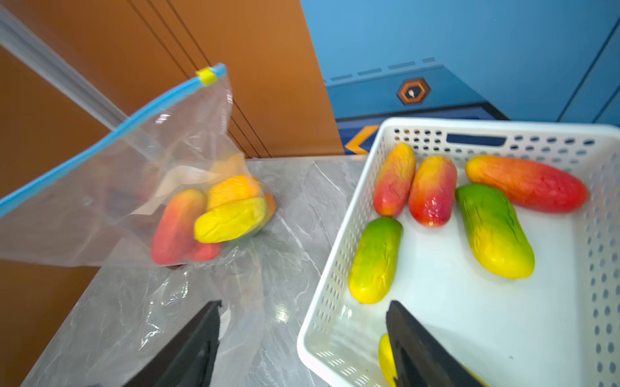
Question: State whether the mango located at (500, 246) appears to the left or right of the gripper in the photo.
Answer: Right.

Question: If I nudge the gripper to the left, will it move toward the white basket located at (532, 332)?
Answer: No.

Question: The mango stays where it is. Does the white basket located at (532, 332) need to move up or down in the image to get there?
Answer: Up.

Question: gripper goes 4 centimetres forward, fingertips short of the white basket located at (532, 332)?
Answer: Yes.

